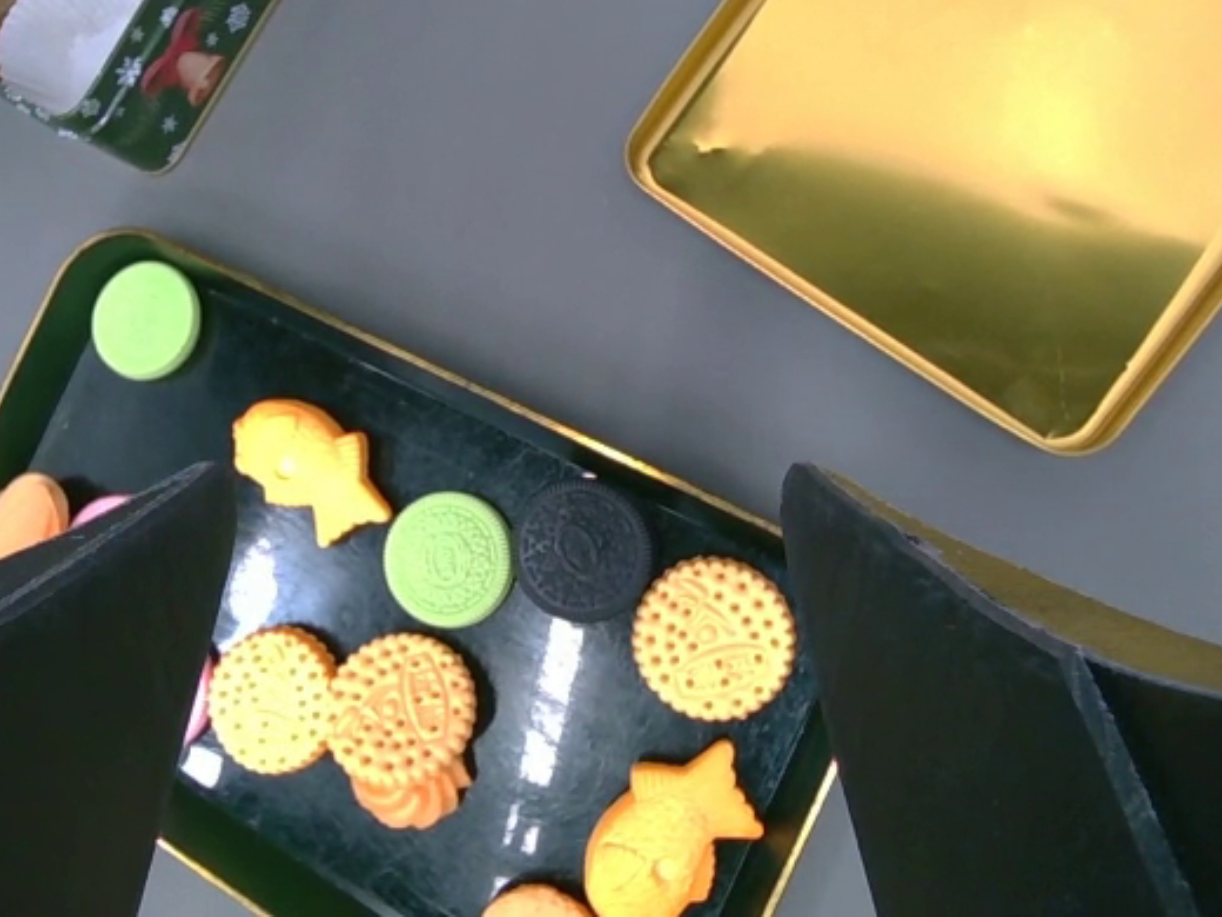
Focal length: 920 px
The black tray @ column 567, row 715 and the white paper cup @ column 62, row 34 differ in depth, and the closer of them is the black tray.
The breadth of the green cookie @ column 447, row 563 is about 4.4cm.
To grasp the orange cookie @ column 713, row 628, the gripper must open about 4.7cm.
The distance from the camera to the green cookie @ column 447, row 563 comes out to 30.5cm.
